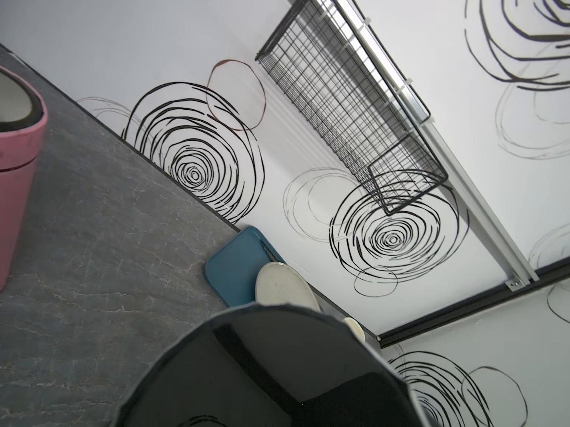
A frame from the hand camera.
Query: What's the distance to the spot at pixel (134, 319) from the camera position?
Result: About 0.312 m
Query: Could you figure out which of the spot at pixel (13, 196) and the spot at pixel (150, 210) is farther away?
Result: The spot at pixel (150, 210)
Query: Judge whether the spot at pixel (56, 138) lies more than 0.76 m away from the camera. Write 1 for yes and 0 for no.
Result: 0
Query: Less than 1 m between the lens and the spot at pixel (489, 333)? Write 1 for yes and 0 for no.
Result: 1
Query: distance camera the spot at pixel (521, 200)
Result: About 0.525 m
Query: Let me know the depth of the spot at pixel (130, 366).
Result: About 0.282 m
